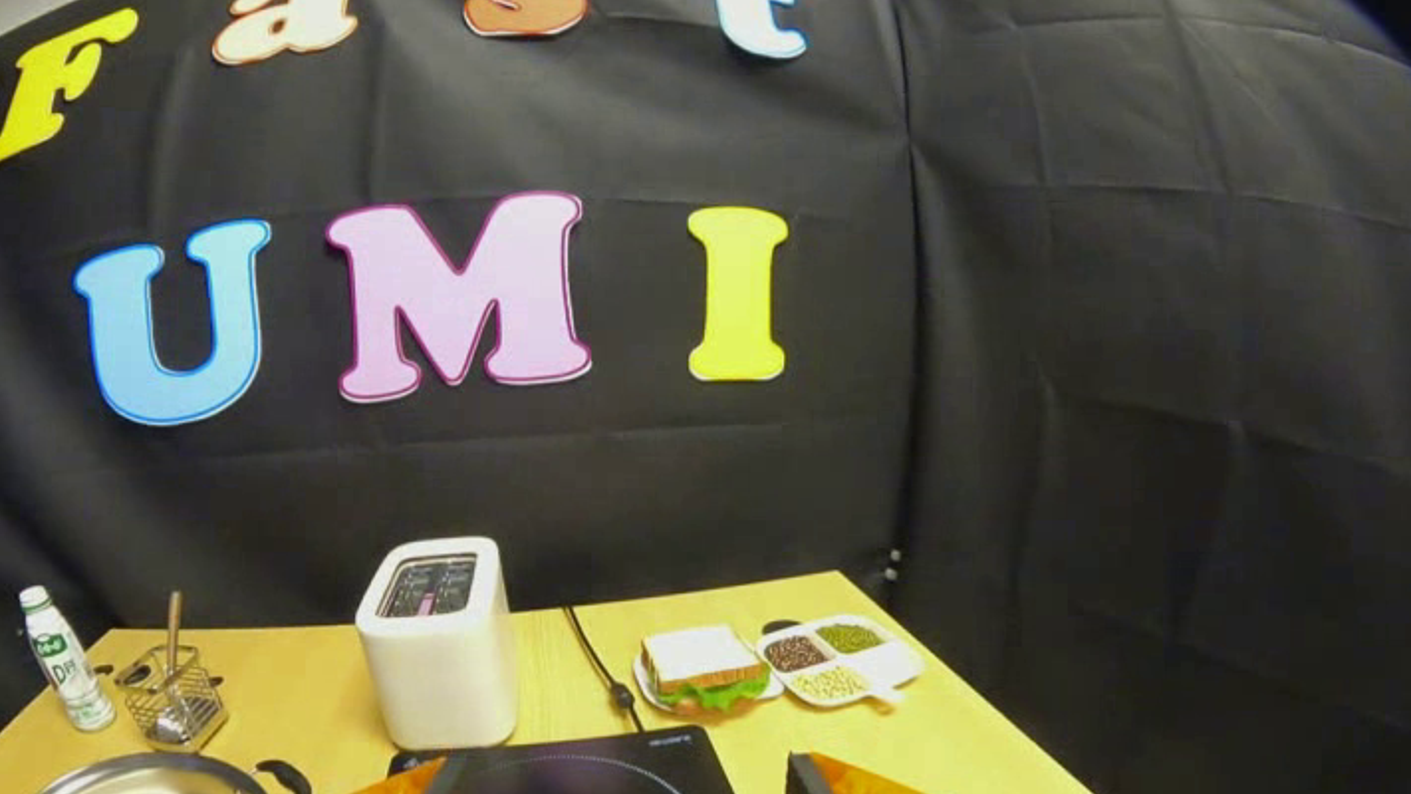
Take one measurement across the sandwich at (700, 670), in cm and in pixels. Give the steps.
Physical span ~ 11.3 cm
Edge pixels: (648, 680), (759, 659)
Span in the image = sqrt((759 - 648)**2 + (680 - 659)**2) = 113 px
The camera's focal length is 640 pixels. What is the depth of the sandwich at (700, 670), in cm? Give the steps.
Distance from the camera = focal length * physical span / span in the image = 640 * 11.3 / 113 = 64.0 cm
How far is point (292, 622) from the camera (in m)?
0.910
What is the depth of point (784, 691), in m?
0.618
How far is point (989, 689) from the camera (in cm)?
95.8
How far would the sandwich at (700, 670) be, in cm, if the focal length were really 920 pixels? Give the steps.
Distance from the camera = focal length * physical span / span in the image = 920 * 11.3 / 113 = 92.0 cm
